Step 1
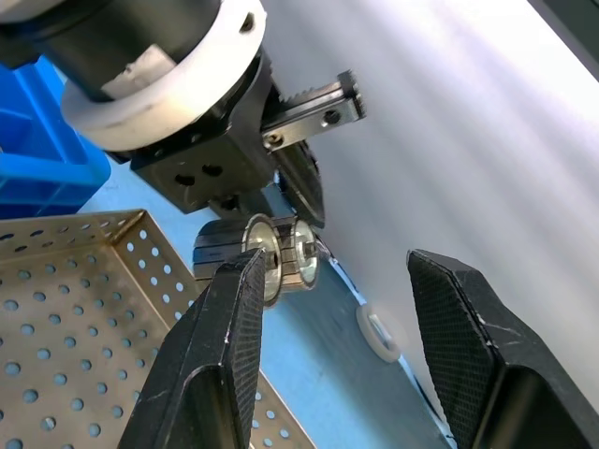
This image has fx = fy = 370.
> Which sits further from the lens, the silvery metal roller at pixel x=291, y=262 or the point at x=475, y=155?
The point at x=475, y=155.
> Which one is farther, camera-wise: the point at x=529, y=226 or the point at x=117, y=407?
The point at x=529, y=226.
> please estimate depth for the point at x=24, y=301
18.3 cm.
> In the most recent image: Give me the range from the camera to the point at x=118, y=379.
19.5 cm.
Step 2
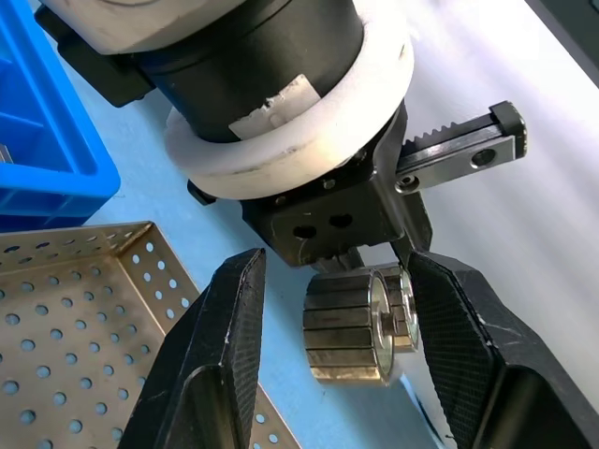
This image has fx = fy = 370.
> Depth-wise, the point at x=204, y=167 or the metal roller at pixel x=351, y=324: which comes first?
The point at x=204, y=167.
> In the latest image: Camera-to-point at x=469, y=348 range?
6.7 cm.
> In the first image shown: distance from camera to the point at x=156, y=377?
6.1 cm.
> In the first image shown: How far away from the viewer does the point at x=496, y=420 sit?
6.4 cm.
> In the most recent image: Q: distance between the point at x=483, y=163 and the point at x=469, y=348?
6.7 cm.
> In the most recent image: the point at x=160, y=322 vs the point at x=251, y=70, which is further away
The point at x=160, y=322.
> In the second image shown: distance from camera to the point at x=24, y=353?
17.7 cm.
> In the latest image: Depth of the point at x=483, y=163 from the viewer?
11.2 cm.
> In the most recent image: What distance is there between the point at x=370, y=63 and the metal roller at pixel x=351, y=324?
7.9 cm.
